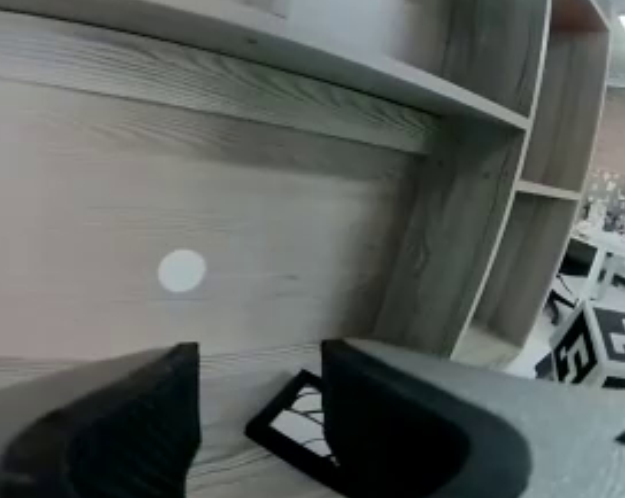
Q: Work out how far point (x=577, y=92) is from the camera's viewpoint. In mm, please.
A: The depth is 479mm.
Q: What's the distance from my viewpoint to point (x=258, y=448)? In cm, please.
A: Approximately 31.2cm.
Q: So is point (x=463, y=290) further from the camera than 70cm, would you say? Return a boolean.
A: false
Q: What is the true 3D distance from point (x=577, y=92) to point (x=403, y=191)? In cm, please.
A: Around 36.4cm.
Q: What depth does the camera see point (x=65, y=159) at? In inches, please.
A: That's 9.4in.
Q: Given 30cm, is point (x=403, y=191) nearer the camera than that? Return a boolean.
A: false
